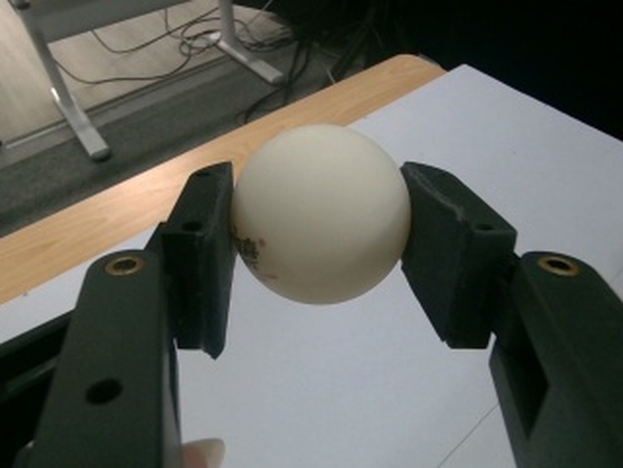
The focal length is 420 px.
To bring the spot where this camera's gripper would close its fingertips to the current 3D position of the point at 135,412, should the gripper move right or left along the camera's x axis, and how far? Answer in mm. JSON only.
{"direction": "left", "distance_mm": 20}

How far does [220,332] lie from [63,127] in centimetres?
184.0

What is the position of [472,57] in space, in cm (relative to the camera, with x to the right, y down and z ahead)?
(50.8, -56.0, 136.3)

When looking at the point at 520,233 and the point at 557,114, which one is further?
the point at 557,114

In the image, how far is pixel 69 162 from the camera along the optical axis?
1.469 metres

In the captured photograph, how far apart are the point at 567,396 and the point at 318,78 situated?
192.7 centimetres

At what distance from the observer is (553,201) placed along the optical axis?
1.428 feet

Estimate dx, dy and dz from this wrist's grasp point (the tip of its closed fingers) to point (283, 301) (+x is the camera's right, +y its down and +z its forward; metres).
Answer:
(-0.023, 0.060, 0.241)

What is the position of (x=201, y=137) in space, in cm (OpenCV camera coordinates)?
(-42.0, -36.6, 158.5)

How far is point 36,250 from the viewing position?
15.69 inches

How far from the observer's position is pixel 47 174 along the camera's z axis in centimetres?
142.6

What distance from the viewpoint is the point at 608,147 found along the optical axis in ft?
1.616

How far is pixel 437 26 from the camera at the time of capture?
1.415m

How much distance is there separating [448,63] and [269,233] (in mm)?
1537

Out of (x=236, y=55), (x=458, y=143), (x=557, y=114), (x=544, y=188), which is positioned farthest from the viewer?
(x=236, y=55)

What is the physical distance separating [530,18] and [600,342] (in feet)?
4.448

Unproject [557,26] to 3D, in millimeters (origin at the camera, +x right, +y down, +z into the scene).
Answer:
(624, -527, 1098)

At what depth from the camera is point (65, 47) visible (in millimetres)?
2008

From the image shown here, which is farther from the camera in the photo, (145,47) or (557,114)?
(145,47)

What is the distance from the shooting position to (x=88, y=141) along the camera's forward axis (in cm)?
148.2

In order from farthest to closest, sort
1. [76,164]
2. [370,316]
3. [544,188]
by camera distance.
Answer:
[76,164]
[544,188]
[370,316]

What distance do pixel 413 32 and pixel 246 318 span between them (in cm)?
145.9

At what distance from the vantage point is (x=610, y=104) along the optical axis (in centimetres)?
104.3

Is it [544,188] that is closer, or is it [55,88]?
[544,188]

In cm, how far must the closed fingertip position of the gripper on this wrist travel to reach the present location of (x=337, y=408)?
22.6

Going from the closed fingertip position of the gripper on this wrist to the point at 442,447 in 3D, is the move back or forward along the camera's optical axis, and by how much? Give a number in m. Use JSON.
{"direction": "forward", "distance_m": 0.174}

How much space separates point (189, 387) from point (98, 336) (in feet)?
0.866
